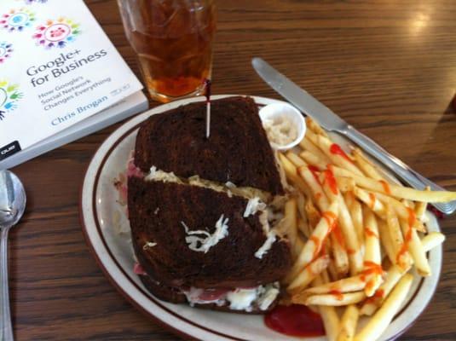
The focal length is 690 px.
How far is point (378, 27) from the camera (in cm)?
66.0
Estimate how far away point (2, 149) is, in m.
0.51
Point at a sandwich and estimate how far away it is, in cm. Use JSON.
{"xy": [208, 209], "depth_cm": 45.8}
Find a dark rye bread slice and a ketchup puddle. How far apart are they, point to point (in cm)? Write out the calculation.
Dark rye bread slice: at (199, 215), depth ≈ 45.6 cm
Ketchup puddle: at (295, 320), depth ≈ 45.6 cm
Difference in the image plane ≈ 9.4 cm
Depth difference = 45.6 - 45.6 = 0.0 cm
Total distance = √(difference in the image plane² + depth difference²) = √(9.4² + 0.0²) = 9.4 cm
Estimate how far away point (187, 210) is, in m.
0.46
